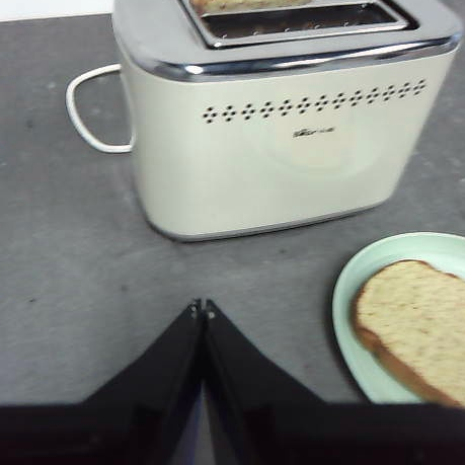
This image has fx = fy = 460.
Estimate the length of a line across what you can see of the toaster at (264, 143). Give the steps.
Actual size ≈ 18.0 cm
Edges: (264, 9), (264, 230)
Size in the image = 230 − 9 = 221 px
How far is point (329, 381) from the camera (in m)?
0.342
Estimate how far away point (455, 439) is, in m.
0.052
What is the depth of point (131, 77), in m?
0.322
